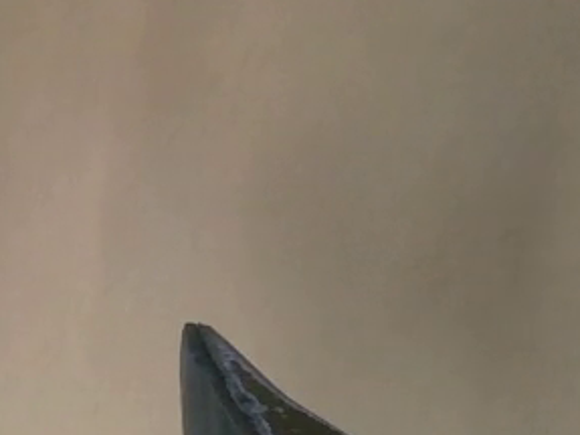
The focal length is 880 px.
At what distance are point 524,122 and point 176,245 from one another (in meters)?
0.088

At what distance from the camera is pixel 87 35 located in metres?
0.232

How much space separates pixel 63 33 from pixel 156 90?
34mm

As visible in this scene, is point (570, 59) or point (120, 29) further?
point (120, 29)

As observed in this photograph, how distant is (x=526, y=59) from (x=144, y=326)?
11.3cm

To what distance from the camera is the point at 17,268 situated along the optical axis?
0.820 feet

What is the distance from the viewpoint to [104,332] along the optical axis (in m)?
0.240

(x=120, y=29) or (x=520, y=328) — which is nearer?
(x=520, y=328)

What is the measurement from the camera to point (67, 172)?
24.0 cm

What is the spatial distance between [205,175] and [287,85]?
0.030 m

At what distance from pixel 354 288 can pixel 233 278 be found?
3.1 cm

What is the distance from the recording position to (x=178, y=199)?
228mm

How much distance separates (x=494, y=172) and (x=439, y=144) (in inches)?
0.52

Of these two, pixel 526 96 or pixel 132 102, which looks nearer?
pixel 526 96

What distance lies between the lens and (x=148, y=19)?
22.6cm

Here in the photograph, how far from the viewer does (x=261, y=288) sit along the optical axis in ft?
0.738

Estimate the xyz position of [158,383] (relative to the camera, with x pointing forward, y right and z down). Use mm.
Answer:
(234, -36, 45)

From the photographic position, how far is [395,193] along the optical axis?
213mm

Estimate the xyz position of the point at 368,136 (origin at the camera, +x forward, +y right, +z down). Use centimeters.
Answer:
(21.4, 1.7, -1.9)

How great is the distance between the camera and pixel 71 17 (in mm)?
234

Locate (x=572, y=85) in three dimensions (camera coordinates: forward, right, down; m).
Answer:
(0.198, 0.057, -0.027)
